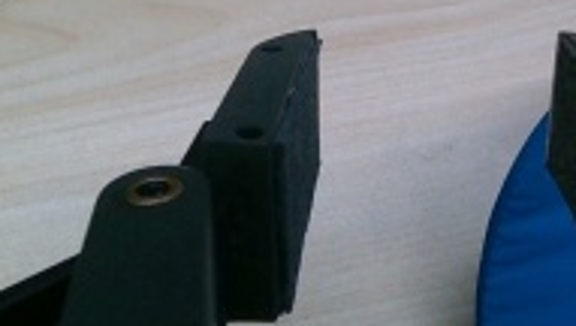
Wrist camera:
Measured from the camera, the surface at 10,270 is 16.3 cm away.
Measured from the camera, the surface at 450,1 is 19.6 cm away.
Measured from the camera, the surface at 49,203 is 17.0 cm away.
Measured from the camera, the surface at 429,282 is 15.7 cm away.
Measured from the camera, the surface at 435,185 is 16.8 cm away.
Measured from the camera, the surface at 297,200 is 9.2 cm away.
